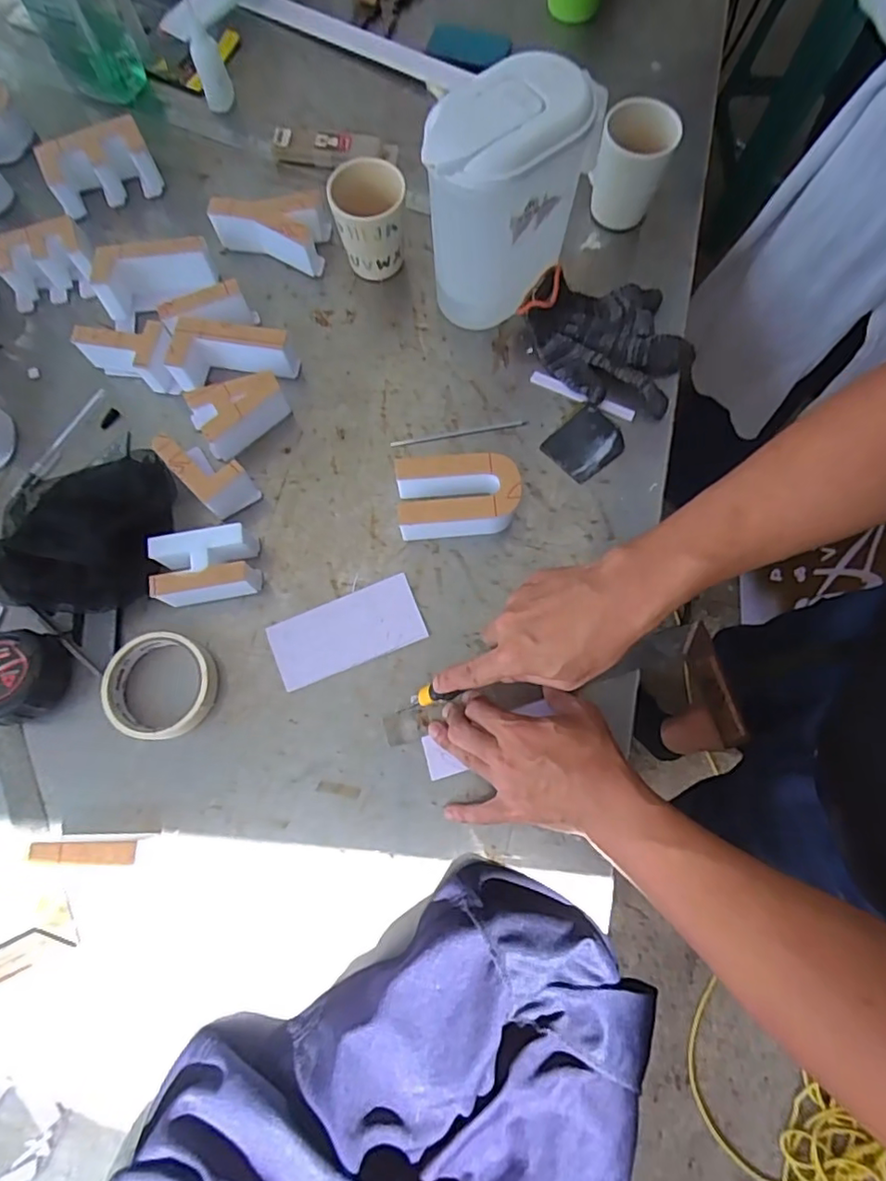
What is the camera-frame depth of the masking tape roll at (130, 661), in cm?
50.6
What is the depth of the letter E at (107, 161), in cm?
65.5
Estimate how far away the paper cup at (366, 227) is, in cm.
59.2
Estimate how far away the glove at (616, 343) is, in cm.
57.9
